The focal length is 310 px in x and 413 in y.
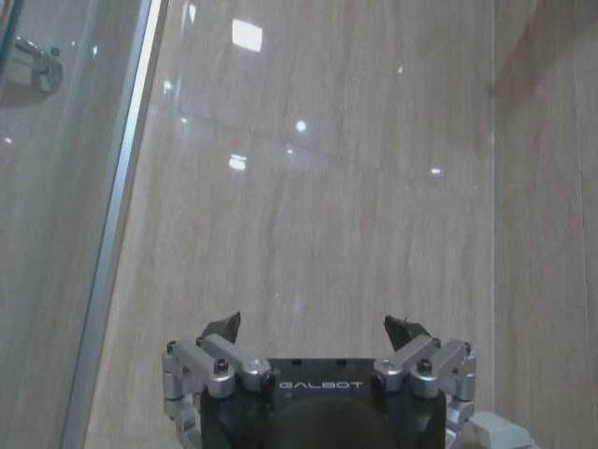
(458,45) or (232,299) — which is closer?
(232,299)

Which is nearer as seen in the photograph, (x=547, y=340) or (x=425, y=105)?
(x=547, y=340)

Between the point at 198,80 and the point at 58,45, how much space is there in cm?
31.7

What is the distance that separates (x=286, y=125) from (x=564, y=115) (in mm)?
741

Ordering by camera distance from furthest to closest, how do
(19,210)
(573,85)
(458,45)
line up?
(458,45) > (573,85) > (19,210)

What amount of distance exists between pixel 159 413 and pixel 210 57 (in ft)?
2.244

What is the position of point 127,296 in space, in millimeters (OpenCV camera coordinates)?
(-401, 116, 700)

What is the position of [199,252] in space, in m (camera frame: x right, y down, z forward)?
(-0.250, 0.042, 0.749)

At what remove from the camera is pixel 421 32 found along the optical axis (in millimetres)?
1004

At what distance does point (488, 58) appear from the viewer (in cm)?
105.5

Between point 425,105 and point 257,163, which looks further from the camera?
point 425,105

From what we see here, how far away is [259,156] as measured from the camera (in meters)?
0.818

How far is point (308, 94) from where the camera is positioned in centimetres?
87.8

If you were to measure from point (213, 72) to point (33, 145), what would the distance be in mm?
432

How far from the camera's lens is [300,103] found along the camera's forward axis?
2.848ft

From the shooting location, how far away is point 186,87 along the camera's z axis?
800mm

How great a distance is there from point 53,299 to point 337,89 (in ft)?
2.627

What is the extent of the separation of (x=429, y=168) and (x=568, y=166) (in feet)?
1.102

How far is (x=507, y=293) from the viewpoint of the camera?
89.2 centimetres

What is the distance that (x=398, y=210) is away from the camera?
88.9 centimetres

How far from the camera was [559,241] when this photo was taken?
0.771 m

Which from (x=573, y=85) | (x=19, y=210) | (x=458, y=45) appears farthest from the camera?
(x=458, y=45)

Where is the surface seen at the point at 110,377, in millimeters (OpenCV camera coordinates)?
(-421, 246, 670)
